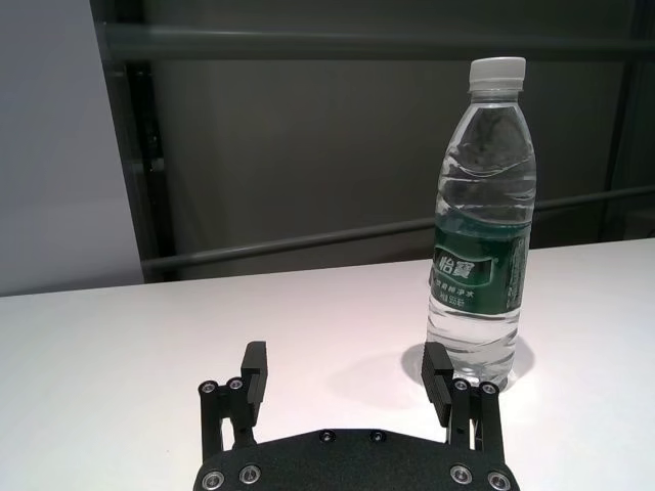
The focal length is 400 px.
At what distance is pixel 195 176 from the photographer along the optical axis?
812 millimetres

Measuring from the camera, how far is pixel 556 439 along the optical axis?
24.1cm

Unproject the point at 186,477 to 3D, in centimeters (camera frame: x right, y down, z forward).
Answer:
(-7.7, 13.1, 22.4)

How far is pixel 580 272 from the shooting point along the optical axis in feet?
1.58

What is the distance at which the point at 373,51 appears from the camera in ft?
2.24

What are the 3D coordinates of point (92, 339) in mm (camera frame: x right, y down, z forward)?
(-212, 86, 364)

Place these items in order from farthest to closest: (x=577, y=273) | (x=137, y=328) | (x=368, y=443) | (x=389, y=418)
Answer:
(x=577, y=273)
(x=137, y=328)
(x=389, y=418)
(x=368, y=443)

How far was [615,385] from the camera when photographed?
0.29 metres

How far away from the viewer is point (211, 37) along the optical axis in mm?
601

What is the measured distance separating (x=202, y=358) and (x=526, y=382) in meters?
0.25

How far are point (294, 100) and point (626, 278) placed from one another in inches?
25.32

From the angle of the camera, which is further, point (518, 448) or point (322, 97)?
point (322, 97)

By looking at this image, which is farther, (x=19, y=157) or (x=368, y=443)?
(x=19, y=157)

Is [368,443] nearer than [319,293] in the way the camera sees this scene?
Yes

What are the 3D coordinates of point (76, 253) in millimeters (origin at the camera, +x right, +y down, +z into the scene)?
(-287, 10, 462)

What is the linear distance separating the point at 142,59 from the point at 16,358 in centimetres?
44.6

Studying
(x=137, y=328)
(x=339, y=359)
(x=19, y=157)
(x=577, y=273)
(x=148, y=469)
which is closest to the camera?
(x=148, y=469)

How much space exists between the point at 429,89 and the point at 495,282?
77.1 cm

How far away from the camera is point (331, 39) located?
2.151 feet

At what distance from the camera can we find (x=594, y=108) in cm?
105.3

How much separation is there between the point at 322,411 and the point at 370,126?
73.2cm

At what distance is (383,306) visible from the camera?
415 mm

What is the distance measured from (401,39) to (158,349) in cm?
62.9
